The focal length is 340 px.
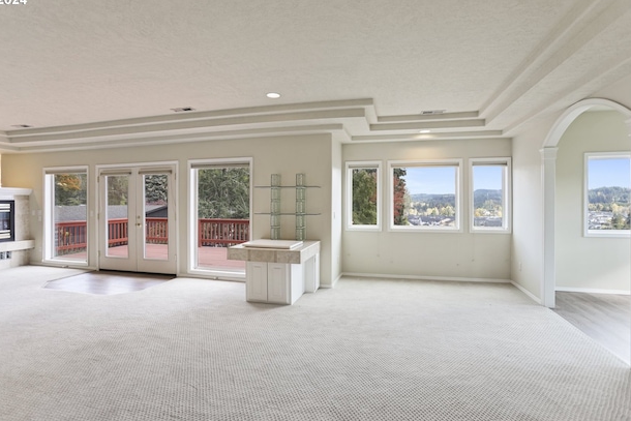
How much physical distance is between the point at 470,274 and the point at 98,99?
20.1ft

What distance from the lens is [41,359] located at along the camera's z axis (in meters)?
2.86

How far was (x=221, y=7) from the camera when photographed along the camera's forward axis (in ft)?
7.45

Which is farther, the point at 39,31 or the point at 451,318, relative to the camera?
the point at 451,318

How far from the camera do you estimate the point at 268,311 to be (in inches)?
165

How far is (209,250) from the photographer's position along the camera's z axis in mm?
7893

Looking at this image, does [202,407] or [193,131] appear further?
[193,131]

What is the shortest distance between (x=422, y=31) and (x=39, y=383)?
3876mm

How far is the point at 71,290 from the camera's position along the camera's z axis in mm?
5119

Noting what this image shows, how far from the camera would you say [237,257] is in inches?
181

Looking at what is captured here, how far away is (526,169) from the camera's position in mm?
5086

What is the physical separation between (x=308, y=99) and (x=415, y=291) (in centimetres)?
317

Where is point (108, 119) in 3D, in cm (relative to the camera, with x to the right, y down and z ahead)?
(-321, -141, 525)

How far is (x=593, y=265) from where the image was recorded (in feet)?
16.9

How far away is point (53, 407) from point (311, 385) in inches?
67.9

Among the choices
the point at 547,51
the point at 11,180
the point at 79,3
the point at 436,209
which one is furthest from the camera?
the point at 11,180

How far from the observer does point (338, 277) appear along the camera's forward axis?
19.5ft

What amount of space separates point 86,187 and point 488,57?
719 centimetres

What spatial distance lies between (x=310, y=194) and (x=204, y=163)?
2.04 m

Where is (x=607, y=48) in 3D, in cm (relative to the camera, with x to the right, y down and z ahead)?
(211, -117, 251)

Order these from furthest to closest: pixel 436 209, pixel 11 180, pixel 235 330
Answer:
pixel 11 180 > pixel 436 209 > pixel 235 330

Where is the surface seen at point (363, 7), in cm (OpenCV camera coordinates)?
(32, -134, 228)

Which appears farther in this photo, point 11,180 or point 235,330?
point 11,180
